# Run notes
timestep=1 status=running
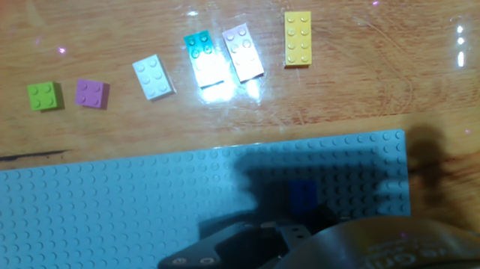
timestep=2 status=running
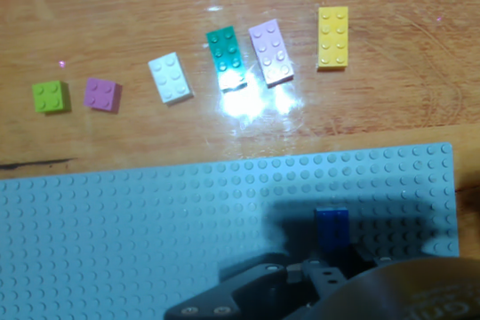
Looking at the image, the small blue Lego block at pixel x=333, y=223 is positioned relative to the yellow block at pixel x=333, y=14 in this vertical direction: down.
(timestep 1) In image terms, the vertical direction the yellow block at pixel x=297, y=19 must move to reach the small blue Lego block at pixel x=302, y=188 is down.
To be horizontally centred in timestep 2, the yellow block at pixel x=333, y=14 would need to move left.
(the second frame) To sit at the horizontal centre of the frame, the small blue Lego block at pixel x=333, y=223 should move left.
